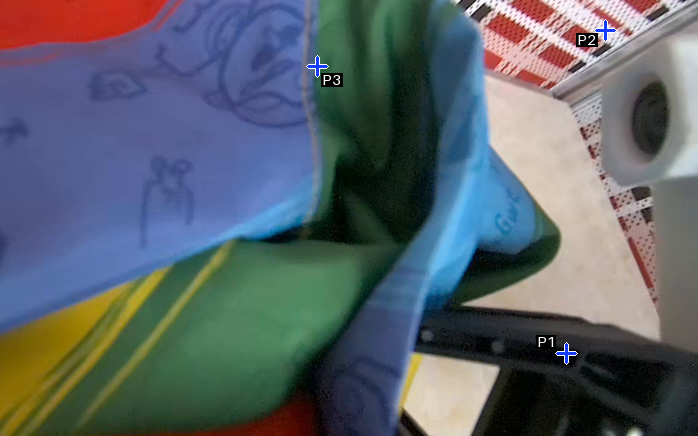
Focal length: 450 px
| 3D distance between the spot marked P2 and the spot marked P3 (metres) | 0.73 |
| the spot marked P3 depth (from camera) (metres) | 0.09 |
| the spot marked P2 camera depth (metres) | 0.70 |
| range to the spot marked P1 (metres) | 0.11 |
